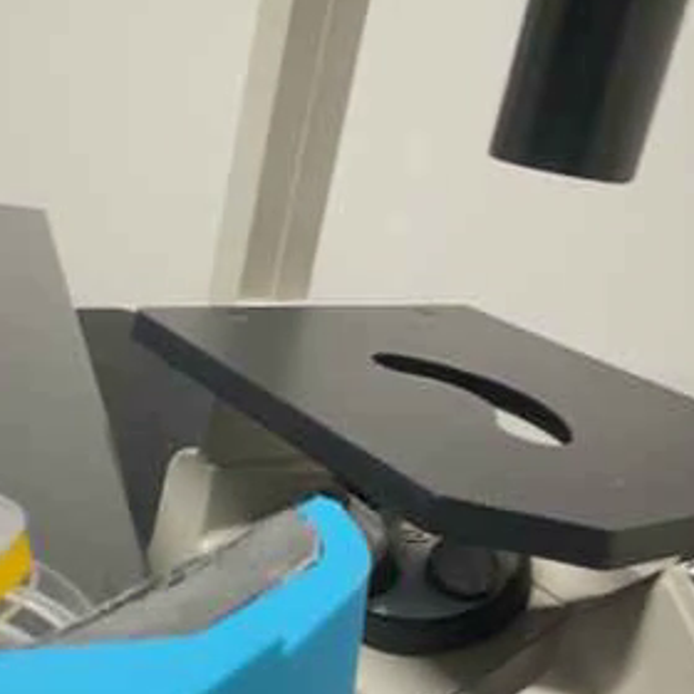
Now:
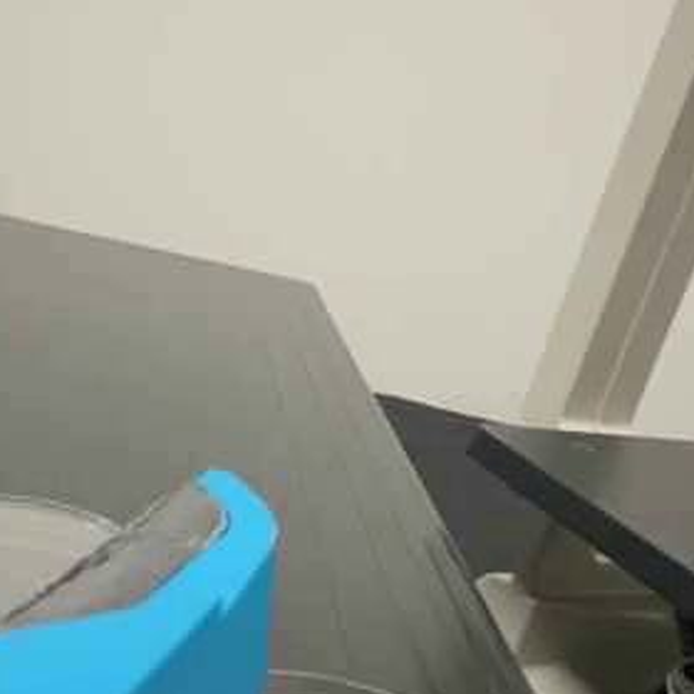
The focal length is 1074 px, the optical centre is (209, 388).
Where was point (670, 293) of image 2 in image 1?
[319, 171]
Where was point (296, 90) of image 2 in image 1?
[35, 20]
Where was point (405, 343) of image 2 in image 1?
[180, 263]
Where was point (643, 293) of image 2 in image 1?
[293, 173]
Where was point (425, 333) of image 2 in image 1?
[198, 252]
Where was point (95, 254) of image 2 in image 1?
out of view
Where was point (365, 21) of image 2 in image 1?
out of view
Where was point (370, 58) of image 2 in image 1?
out of view
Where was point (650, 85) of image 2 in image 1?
out of view
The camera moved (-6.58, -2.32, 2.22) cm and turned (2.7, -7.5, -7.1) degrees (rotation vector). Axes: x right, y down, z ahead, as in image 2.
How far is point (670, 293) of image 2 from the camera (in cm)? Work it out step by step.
Same point in image 1: (319, 171)
Lens distortion: small
Without the rotation = (319, 171) rotated by (-2.7, 7.5, 7.1) degrees = (486, 243)
Parallax in x = 486 - 670 = -184 px
Pixels from centre = 486 - 209 = 277 px
Depth = (focal length * move right - pixels from centre * move ahead) / parallax = (1074 * (-6.58) - 277 * 2.22) / (-184) = (-7066.92 - 614.94) / (-184) = -7681.86 / (-184) = 41.7 cm
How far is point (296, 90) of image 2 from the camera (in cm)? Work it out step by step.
Same point in image 1: (35, 20)
Lens distortion: small
Without the rotation = (35, 20) rotated by (-2.7, 7.5, 7.1) degrees = (221, 69)
Parallax in x = 221 - 296 = -75 px
Pixels from centre = 221 - 209 = 12 px
Depth = (focal length * move right - pixels from centre * move ahead) / parallax = (1074 * (-6.58) - 12 * 2.22) / (-75) = (-7066.92 - 26.64) / (-75) = -7093.56 / (-75) = 94.6 cm
